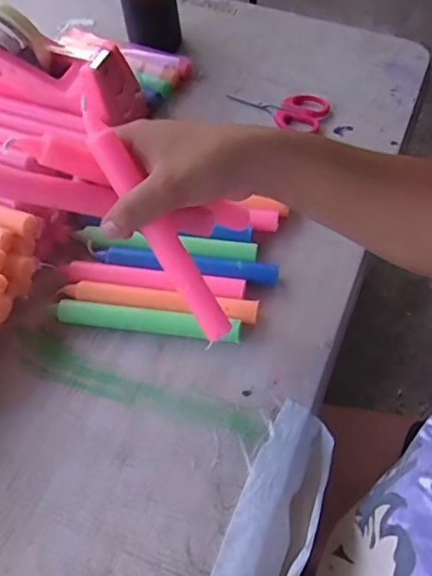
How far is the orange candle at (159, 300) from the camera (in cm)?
46.0
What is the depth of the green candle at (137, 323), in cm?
45.5
